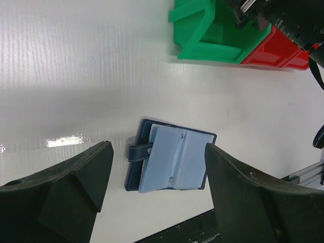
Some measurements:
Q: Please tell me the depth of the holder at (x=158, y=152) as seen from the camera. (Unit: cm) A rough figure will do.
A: 27 centimeters.
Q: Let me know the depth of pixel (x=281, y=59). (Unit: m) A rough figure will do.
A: Its depth is about 0.36 meters.
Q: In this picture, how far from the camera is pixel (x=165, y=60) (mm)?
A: 276 millimeters from the camera.
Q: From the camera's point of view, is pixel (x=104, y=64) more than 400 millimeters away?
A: nope
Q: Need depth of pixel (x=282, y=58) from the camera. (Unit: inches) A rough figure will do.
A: Pixel (x=282, y=58) sits about 14 inches away.
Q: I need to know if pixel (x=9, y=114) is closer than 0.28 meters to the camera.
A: yep
